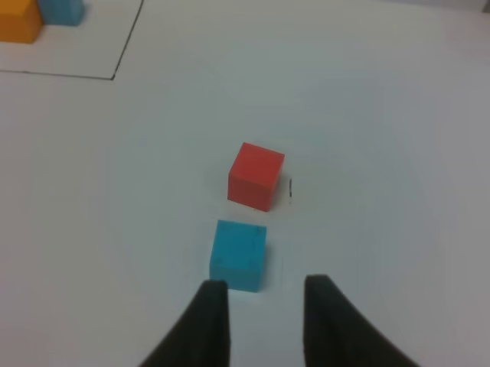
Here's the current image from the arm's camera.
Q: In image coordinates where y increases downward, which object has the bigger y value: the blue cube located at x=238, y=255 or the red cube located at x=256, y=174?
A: The blue cube.
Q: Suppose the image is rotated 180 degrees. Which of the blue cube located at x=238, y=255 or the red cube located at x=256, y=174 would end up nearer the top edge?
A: The blue cube.
